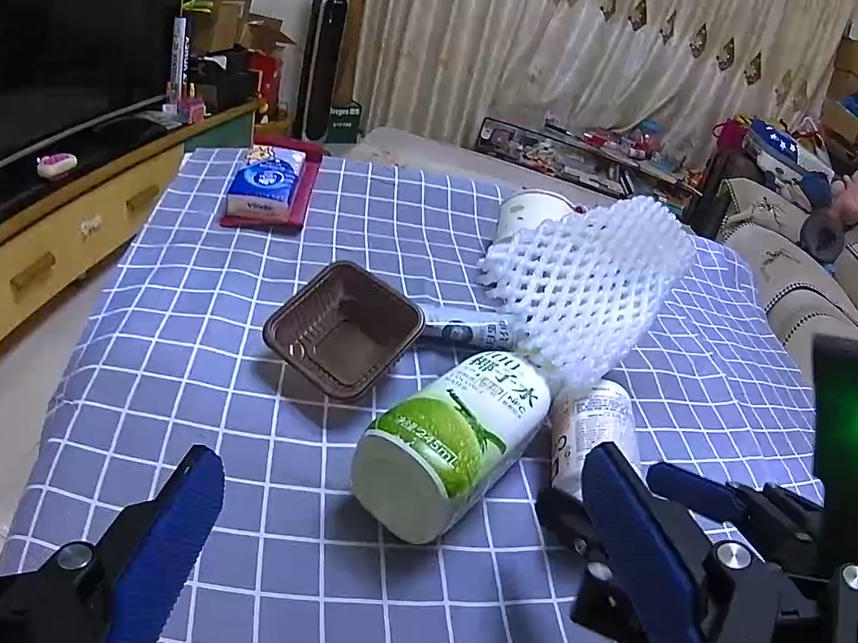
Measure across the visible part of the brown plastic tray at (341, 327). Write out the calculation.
Real span ≈ 6.8 cm
Edges: (301, 371), (385, 283)
Span in pixels = √((385 - 301)² + (371 - 283)²) = 122 px
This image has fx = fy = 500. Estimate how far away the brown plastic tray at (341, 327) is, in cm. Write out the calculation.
Distance = focal length × real span / span in pixels = 500 × 6.8 / 122 = 27.9 cm
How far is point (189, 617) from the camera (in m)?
0.159
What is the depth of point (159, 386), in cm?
24.4
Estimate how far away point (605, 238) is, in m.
0.279
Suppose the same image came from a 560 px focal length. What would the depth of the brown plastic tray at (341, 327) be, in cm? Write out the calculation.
Distance = focal length × real span / span in pixels = 560 × 6.8 / 122 = 31.2 cm
